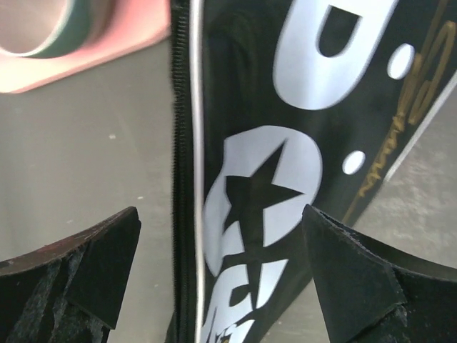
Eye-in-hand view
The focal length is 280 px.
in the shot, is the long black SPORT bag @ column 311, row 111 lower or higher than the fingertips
higher
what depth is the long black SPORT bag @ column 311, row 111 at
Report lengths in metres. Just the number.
0.165
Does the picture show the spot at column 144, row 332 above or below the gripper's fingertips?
below
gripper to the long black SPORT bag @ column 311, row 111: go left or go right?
right
